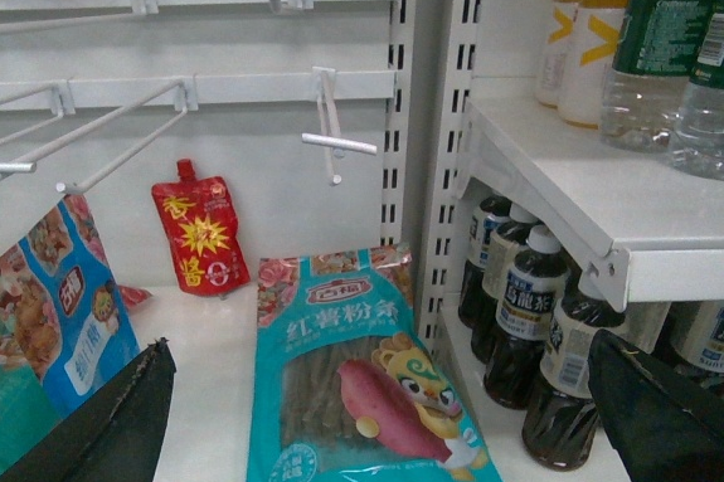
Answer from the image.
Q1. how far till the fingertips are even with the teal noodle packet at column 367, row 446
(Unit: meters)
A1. 0.193 m.

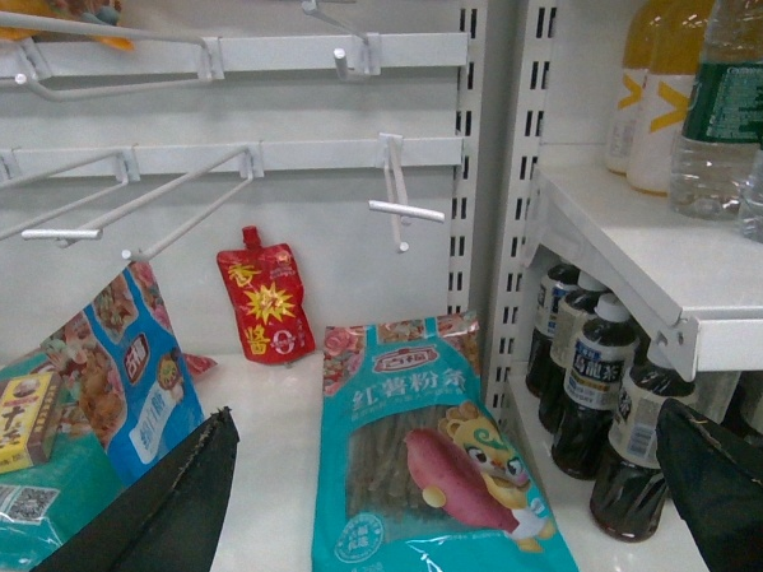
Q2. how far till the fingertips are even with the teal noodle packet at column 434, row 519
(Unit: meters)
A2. 0.192 m.

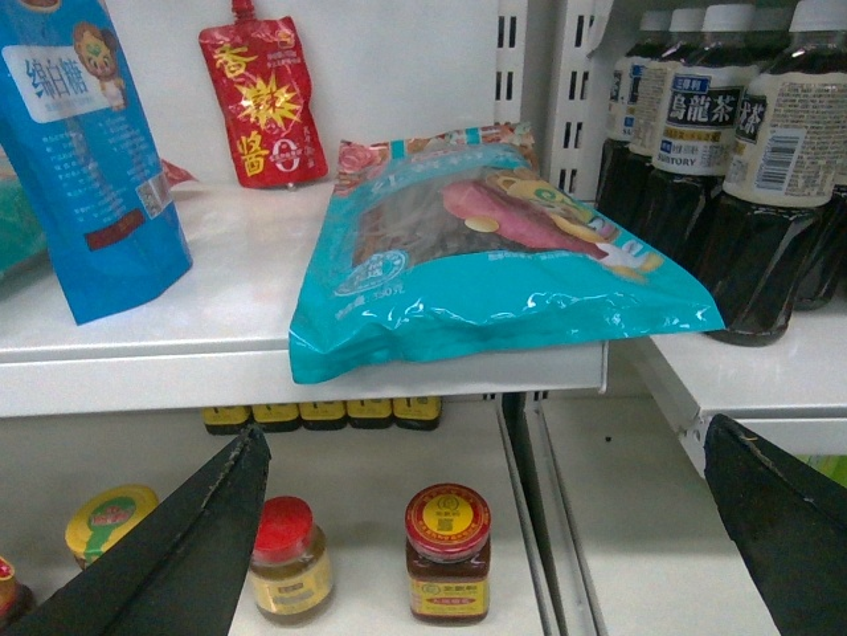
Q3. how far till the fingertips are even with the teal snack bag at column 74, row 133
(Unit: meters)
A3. 0.215 m.

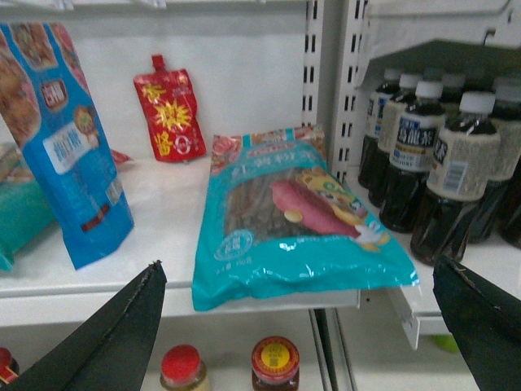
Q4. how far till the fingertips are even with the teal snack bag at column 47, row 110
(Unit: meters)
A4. 0.221 m.

